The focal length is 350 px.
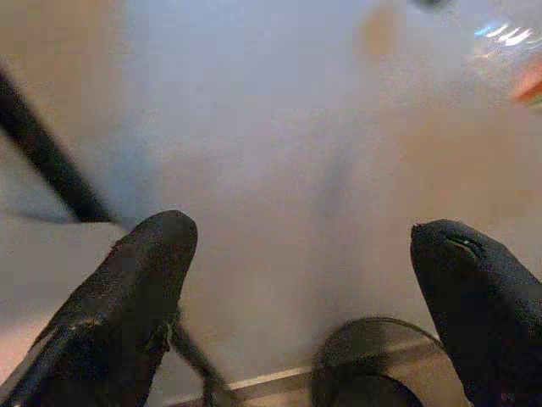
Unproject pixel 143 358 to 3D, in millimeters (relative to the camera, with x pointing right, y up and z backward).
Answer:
(-27, -32, -70)

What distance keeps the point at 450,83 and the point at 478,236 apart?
0.325 meters

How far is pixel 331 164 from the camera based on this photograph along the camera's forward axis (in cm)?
40.4

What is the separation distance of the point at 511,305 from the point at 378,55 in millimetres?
303

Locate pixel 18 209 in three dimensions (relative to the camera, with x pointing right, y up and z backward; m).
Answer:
(-0.247, -0.007, -0.329)

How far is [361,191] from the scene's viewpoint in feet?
1.457

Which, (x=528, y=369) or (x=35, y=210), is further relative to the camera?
(x=35, y=210)

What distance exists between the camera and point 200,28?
27.7 centimetres

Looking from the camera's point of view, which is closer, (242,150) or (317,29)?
(317,29)

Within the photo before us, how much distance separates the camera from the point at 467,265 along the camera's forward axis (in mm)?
74

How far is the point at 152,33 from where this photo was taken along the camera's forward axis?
0.270 m

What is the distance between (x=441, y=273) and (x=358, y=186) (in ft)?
1.182

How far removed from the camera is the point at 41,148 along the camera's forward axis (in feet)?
1.035

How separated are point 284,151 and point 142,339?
32.2 centimetres

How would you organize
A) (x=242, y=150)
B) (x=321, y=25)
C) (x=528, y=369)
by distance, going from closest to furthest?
(x=528, y=369)
(x=321, y=25)
(x=242, y=150)

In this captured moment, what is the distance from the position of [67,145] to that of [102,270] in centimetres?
30.4

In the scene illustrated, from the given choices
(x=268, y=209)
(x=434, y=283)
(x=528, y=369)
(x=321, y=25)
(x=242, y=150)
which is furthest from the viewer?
(x=268, y=209)

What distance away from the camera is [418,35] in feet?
1.018

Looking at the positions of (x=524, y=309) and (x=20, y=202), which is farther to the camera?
(x=20, y=202)

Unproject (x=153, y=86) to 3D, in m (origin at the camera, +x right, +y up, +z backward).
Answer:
(-0.107, 0.100, -0.302)

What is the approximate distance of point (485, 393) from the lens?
0.069 metres

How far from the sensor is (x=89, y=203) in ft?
1.189
